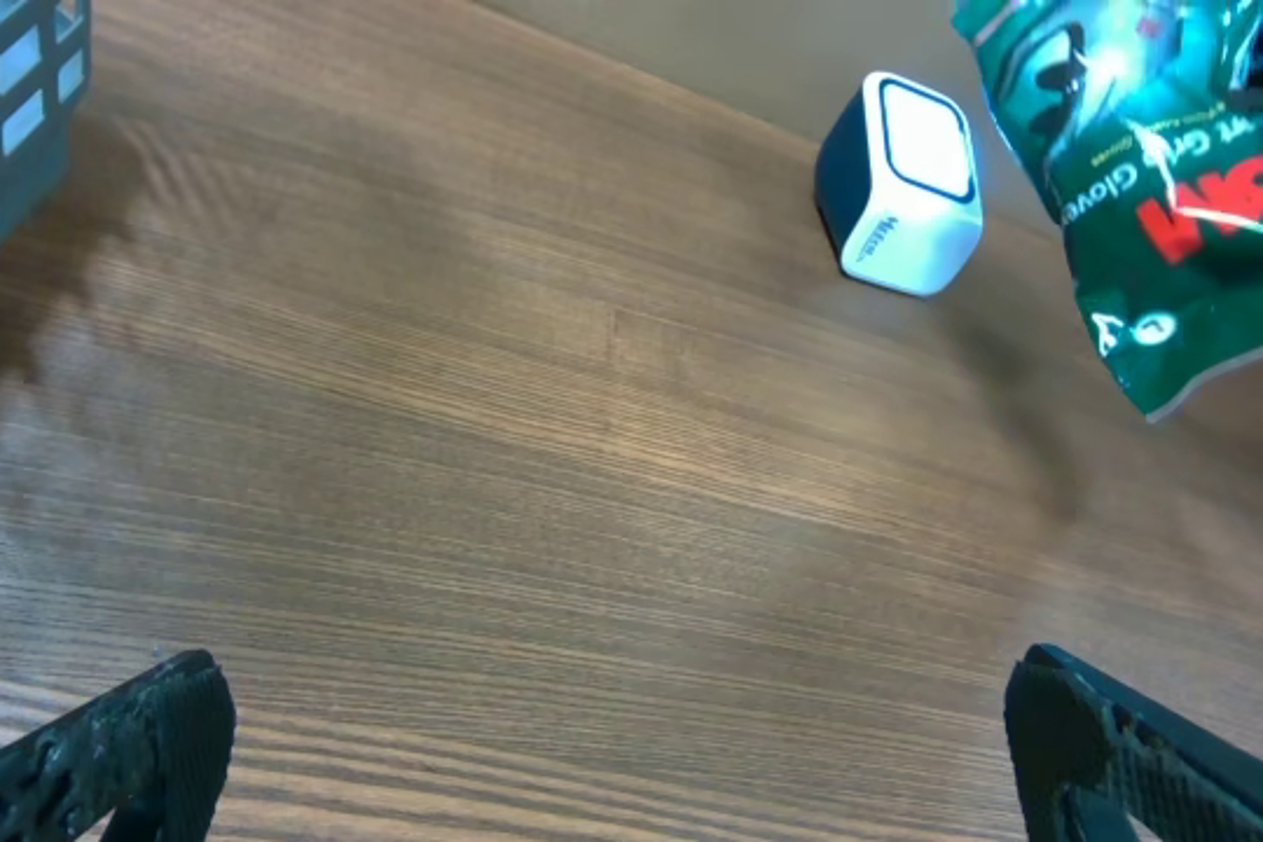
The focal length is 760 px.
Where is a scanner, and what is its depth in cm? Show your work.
Pixel: (901, 181)
Endpoints: (899, 78), (899, 288)
Size in pixels = 288 - 78 = 210 px
Actual size ~ 13.8 cm
Depth = focal length * actual size / size in pixels = 760 * 13.8 / 210 = 49.9 cm
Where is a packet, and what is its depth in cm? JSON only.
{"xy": [1172, 199], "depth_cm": 32.3}
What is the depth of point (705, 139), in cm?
54.1
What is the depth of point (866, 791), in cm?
27.4
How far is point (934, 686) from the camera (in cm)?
31.6
